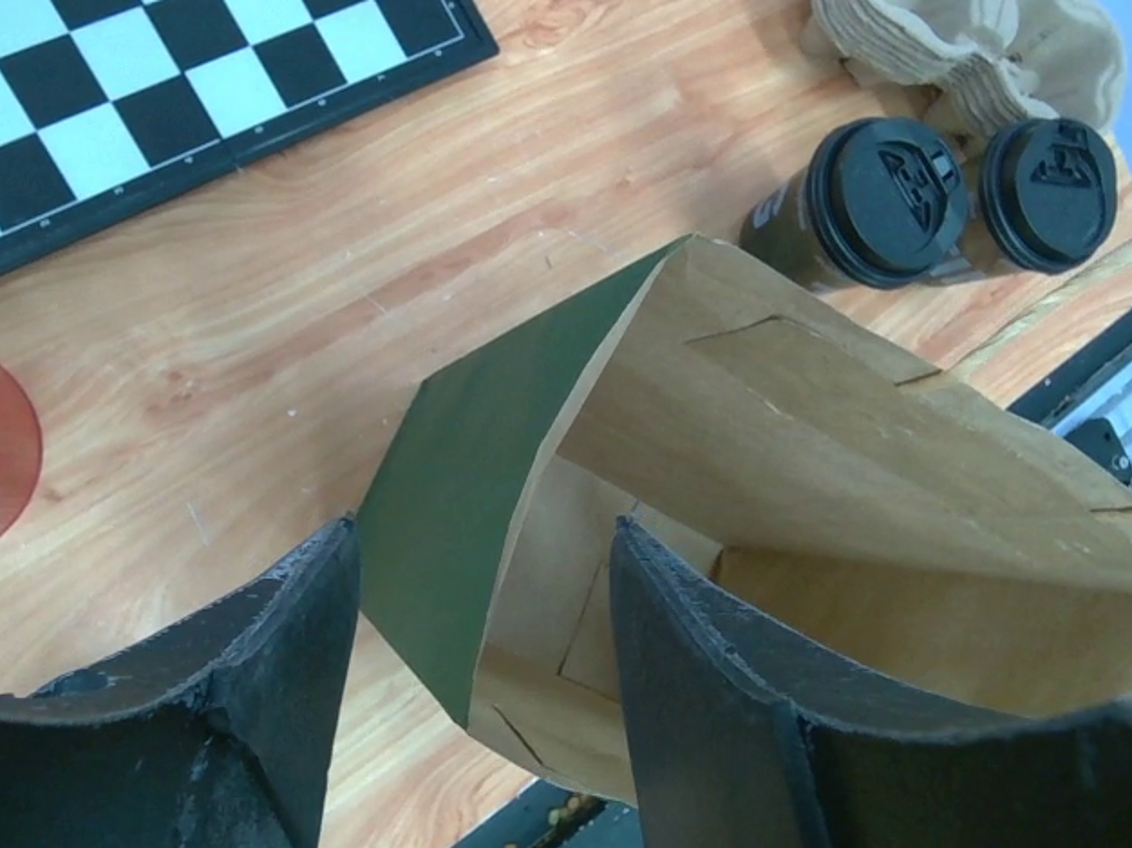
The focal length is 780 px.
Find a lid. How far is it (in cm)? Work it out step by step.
Pixel: (1049, 163)
Edges: (1047, 120), (1047, 272)
Apparent span = 272 - 120 = 152 px
Actual span ≈ 8.4 cm
Distance = focal length · actual span / apparent span = 780 · 8.4 / 152 = 43.1 cm
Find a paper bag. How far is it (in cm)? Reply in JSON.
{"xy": [693, 405], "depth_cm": 25.8}
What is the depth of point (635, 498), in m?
0.445
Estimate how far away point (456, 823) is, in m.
0.408
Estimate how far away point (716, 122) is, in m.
0.490
